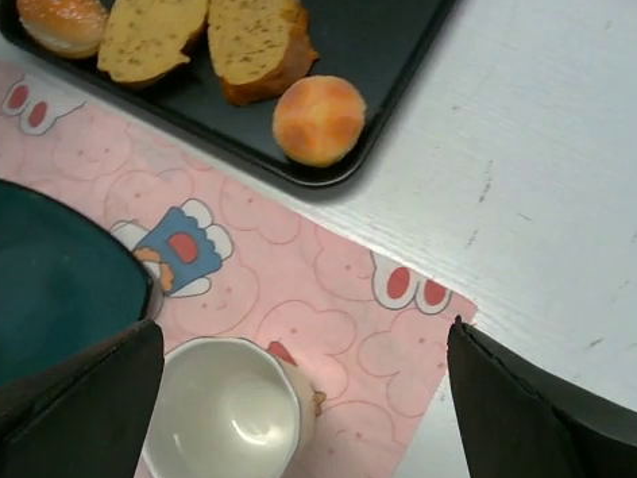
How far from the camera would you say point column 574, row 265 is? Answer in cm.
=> 35.8
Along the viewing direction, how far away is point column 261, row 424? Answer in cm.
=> 34.4
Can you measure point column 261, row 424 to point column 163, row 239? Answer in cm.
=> 15.5
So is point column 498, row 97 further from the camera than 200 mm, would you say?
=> Yes
